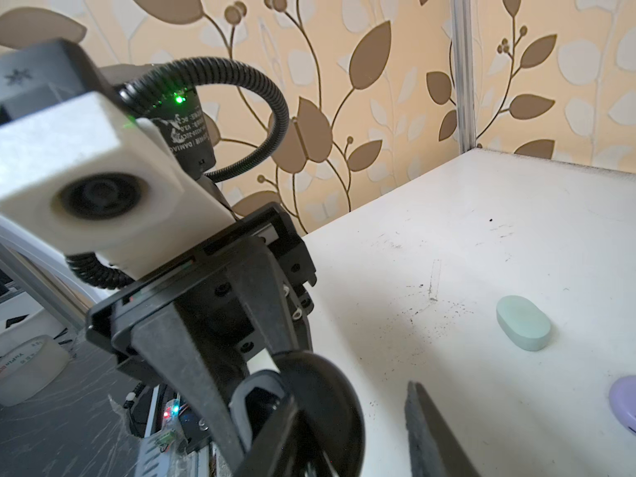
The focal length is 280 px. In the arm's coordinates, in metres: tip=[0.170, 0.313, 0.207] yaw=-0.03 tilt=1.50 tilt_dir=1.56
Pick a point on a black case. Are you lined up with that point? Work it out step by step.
Black case: pixel (326, 402)
Spot straight below the gripper: (353, 399)
Error right in the picture ≈ -0.008 m
Error up in the picture ≈ -0.002 m
Picture right, in the arm's axes = (cos(yaw), sin(yaw)) = (cos(-0.03), sin(-0.03)) = (1.000, -0.030)
Picture up, in the arm's axes = (-sin(yaw), cos(yaw)) = (0.030, 1.000)
Move = error right * picture right + error up * picture up = -0.008 * (1.000, -0.030) + (-0.002) * (0.030, 1.000) = (-0.008, -0.002) m
New position = tip + move = (0.170, 0.313) + (-0.008, -0.002) = (0.162, 0.311) m
Distance to move = sqrt((-0.008)^2 + (-0.002)^2) = 0.008 m
Lined up (within 0.02 m)? 0.008 < 0.02, so yes
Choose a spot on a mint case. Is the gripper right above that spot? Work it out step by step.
Mint case: pixel (522, 323)
Spot straight below the gripper: (353, 399)
Error right in the picture ≈ 0.142 m
Error up in the picture ≈ 0.157 m
Picture right, in the arm's axes = (cos(yaw), sin(yaw)) = (cos(-0.03), sin(-0.03)) = (1.000, -0.030)
Picture up, in the arm's axes = (-sin(yaw), cos(yaw)) = (0.030, 1.000)
Move = error right * picture right + error up * picture up = 0.142 * (1.000, -0.030) + 0.157 * (0.030, 1.000) = (0.147, 0.153) m
New position = tip + move = (0.170, 0.313) + (0.147, 0.153) = (0.317, 0.466) m
Distance to move = sqrt(0.147^2 + 0.153^2) = 0.212 m
Lined up (within 0.02 m)? 0.212 >= 0.02, so no
